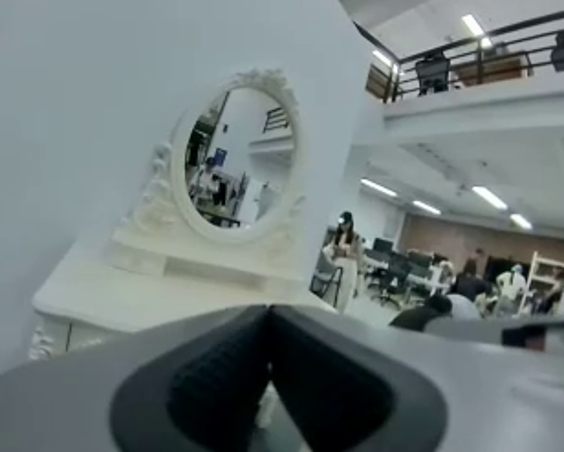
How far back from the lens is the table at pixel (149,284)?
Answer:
Around 743 mm.
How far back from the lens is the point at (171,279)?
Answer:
Around 844 mm.
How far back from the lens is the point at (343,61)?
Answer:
Around 1141 mm.
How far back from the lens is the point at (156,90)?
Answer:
Around 787 mm.
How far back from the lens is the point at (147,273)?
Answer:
Around 792 mm.
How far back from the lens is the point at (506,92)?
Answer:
Around 1949 mm.
